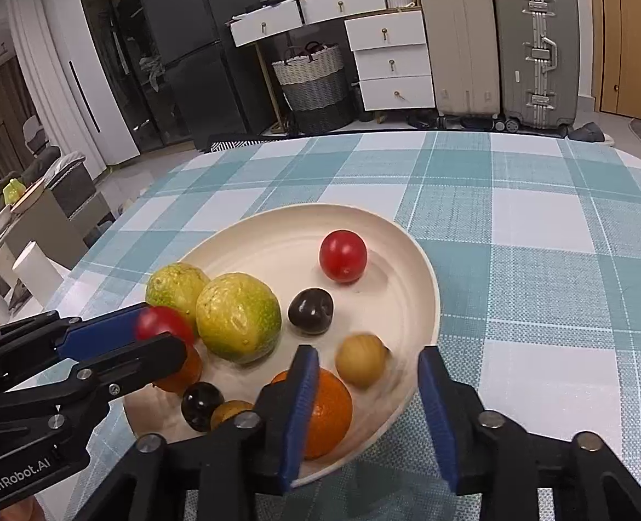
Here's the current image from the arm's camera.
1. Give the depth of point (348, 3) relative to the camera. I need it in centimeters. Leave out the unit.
124.2
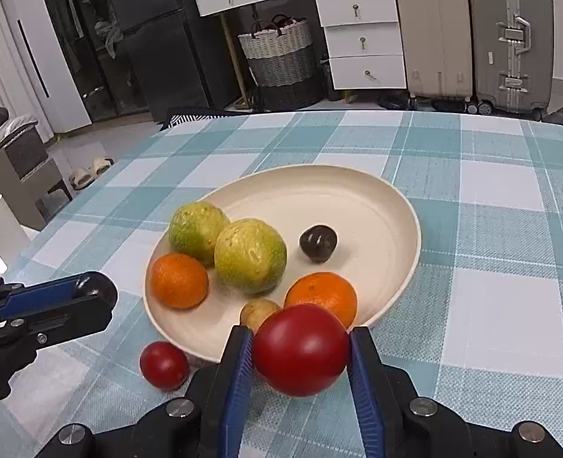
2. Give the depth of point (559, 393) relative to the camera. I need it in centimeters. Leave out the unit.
14.4
